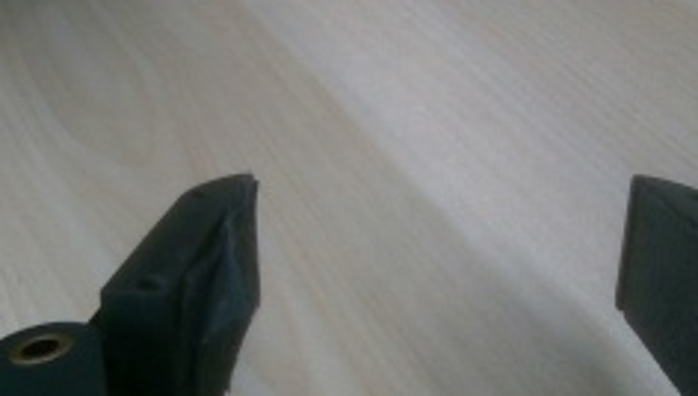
From the viewpoint of this photo, the spot at 128,181 is 167 millimeters away.
The distance from the camera to the spot at 167,72 is 180 millimeters.
Measured from the camera, the spot at 542,302 is 132 millimeters away.
From the spot at 128,181 to the spot at 317,184 it is 51 millimeters.
Measured from the camera, the spot at 545,16 is 160 millimeters away.
Along the camera's viewing axis, the spot at 57,226 is 167 millimeters out.
